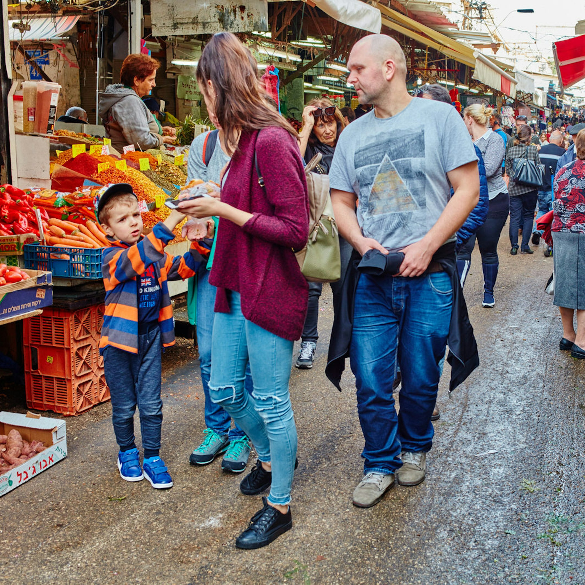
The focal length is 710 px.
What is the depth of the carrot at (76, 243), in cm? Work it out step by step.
Endpoints: (47, 242), (100, 247)
True span ≈ 34.6 cm
Span in the image = √((100 - 47)² + (247 - 242)²) = 53 px
Depth = focal length × true span / span in the image = 710 × 34.6 / 53 = 463.5 cm
